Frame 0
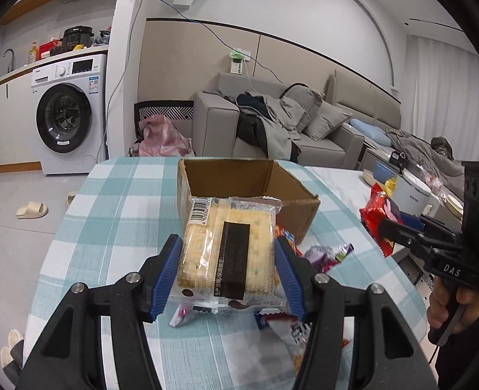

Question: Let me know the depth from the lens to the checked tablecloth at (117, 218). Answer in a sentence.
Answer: The checked tablecloth at (117, 218) appears at a camera distance of 34.6 centimeters.

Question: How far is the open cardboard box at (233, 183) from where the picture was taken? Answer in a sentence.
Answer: Relative to the camera, the open cardboard box at (233, 183) sits at a depth of 43.7 centimeters.

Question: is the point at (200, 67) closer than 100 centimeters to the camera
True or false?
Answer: false

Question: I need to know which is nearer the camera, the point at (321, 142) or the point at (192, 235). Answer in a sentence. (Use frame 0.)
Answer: Between the point at (321, 142) and the point at (192, 235), the one more in the foreground is the point at (192, 235).

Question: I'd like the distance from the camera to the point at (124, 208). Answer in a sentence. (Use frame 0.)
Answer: The distance from the camera to the point at (124, 208) comes out to 37.4 centimeters.

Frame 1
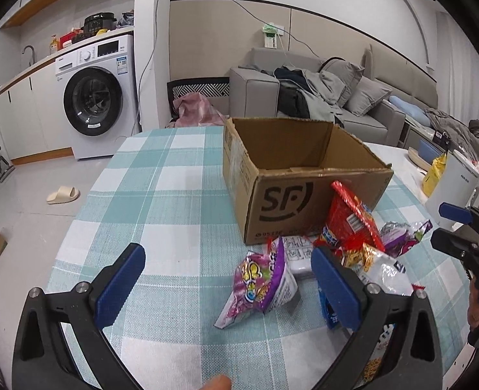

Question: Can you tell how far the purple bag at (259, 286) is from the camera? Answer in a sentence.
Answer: The purple bag at (259, 286) lies at roughly 15.2 centimeters from the camera.

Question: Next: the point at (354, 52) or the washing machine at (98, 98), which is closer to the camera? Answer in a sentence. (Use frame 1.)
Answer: Of the point at (354, 52) and the washing machine at (98, 98), the lower depth value goes to the washing machine at (98, 98).

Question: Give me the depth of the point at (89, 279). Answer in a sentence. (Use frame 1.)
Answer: The depth of the point at (89, 279) is 18.0 centimeters.

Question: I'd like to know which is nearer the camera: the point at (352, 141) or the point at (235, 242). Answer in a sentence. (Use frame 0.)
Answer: When the point at (352, 141) and the point at (235, 242) are compared by distance to the camera, the closer is the point at (235, 242).

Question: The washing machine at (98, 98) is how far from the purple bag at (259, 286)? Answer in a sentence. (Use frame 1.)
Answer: The actual distance between the purple bag at (259, 286) and the washing machine at (98, 98) is close to 156.4 centimeters.

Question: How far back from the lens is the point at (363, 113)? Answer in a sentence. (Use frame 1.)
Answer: From where the picture was taken, the point at (363, 113) is about 129.9 centimeters away.

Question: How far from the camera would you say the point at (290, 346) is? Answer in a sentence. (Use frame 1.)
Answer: The distance from the camera to the point at (290, 346) is 15.3 centimeters.

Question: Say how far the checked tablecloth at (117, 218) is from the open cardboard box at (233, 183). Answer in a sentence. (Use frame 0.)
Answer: The estimated distance from the open cardboard box at (233, 183) to the checked tablecloth at (117, 218) is 26.0 centimeters.

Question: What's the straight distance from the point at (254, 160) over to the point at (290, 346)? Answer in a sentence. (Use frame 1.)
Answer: Measured in 3D, the distance from the point at (254, 160) to the point at (290, 346) is 29.7 centimeters.

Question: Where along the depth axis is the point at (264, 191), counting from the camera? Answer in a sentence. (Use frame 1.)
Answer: The point at (264, 191) lies at roughly 19.6 centimeters from the camera.

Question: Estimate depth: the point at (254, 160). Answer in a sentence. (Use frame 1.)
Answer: The camera sees the point at (254, 160) at a depth of 35.9 centimeters.

